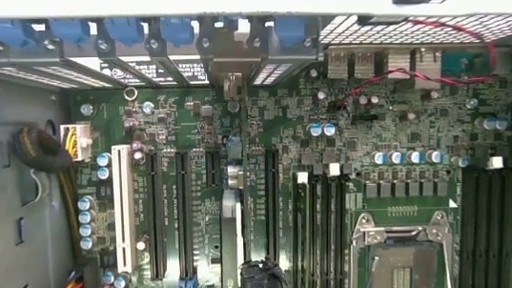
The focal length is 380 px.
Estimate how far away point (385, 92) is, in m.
0.26
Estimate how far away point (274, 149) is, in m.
0.26
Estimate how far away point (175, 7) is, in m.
0.11
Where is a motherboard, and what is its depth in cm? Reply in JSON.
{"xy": [326, 171], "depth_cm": 25.4}
